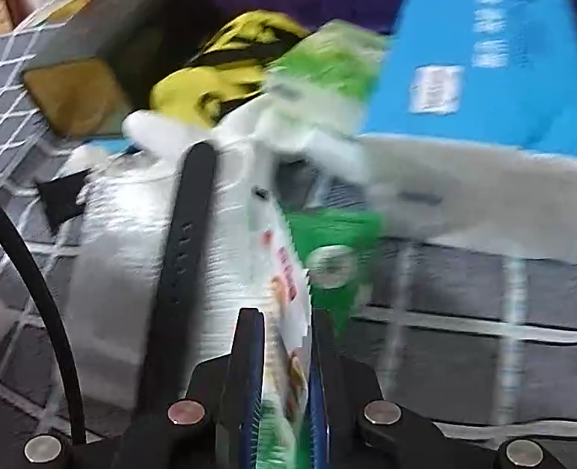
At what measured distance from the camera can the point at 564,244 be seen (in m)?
0.151

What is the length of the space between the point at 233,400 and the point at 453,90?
0.123 meters

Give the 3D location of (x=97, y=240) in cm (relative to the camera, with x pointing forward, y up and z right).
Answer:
(18.8, -0.3, -8.2)

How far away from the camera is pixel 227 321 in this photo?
15.8 centimetres

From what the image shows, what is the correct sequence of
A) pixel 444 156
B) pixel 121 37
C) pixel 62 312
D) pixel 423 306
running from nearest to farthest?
pixel 444 156, pixel 423 306, pixel 62 312, pixel 121 37

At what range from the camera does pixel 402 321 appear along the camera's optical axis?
6.45 inches

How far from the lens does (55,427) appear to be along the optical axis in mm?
162

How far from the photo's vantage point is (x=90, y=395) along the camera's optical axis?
0.559 ft

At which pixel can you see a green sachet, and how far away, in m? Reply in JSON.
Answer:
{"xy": [335, 251], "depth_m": 0.155}

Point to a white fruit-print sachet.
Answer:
(287,348)

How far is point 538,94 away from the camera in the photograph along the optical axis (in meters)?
0.138

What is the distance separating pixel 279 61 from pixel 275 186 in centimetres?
5.8

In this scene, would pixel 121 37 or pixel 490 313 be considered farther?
pixel 121 37

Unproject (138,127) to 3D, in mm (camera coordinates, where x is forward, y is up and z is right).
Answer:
(206, 50, -71)

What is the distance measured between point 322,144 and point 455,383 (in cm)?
11.3

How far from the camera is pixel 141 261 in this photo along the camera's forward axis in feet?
0.585

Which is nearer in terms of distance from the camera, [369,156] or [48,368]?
[369,156]

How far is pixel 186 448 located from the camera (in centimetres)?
7.3

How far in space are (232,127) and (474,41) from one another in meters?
0.117
